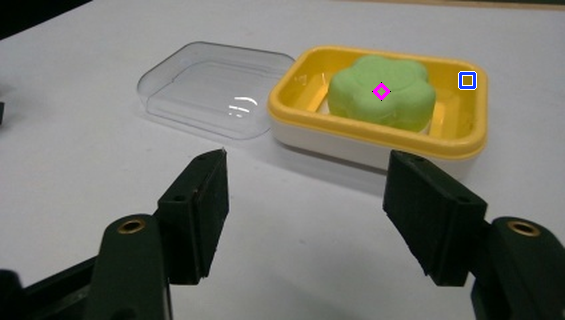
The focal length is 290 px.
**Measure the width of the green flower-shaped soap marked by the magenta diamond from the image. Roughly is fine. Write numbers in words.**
six centimetres

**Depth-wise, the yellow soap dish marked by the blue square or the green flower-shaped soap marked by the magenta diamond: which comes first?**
the green flower-shaped soap

